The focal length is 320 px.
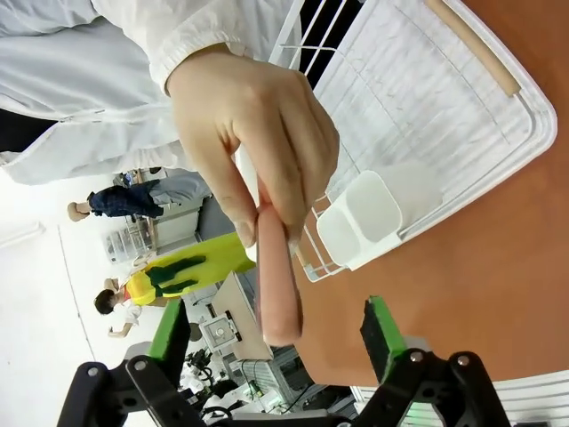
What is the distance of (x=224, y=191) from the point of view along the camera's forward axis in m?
0.21

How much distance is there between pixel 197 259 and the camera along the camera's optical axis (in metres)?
2.88

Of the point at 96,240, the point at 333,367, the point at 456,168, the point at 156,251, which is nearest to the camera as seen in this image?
the point at 456,168

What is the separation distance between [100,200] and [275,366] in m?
1.83

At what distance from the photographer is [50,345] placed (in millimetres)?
3850

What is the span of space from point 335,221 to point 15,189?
5.29 meters

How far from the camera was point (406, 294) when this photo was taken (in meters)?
0.53

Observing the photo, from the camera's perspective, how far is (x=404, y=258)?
52.0 centimetres

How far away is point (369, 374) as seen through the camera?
0.70 metres

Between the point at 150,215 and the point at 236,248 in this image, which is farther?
the point at 236,248

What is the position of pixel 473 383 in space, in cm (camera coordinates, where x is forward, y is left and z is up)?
(8.1, -6.0, -5.2)

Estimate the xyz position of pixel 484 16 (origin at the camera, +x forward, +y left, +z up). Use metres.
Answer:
(0.270, -0.232, 0.236)

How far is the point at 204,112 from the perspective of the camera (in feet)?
0.68

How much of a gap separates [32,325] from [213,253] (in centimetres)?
371.3

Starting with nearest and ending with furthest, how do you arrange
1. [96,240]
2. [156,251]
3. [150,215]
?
[150,215], [96,240], [156,251]

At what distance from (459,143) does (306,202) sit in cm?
27.3

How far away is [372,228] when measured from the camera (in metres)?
0.36

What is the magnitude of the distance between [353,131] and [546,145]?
33.6 cm

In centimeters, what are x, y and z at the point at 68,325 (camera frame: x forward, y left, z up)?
(417.8, 349.0, -170.4)

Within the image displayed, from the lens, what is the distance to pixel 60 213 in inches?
176.27

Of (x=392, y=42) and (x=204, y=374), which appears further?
(x=204, y=374)

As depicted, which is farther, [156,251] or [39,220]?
[156,251]

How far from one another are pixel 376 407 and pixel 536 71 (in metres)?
0.36
